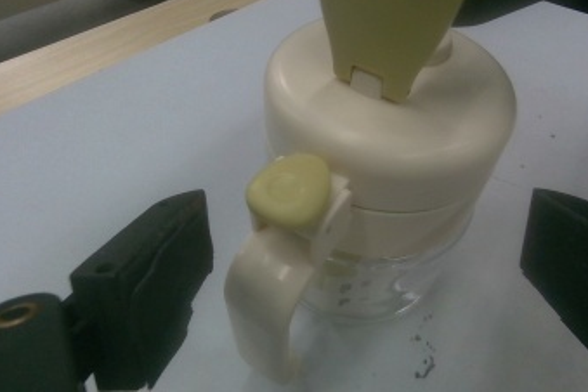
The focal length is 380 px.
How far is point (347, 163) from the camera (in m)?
0.096
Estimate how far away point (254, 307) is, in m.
0.106
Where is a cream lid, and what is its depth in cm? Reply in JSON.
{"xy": [396, 124], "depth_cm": 9.9}
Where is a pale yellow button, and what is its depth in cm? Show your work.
Position in the image: (290, 188)
Opposite edges: (247, 191), (330, 191)
Span in the image = 330 - 247 = 83 px
Real span ≈ 1.9 cm
Distance = focal length · real span / span in the image = 380 · 1.9 / 83 = 8.7 cm
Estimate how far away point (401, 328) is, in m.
0.180
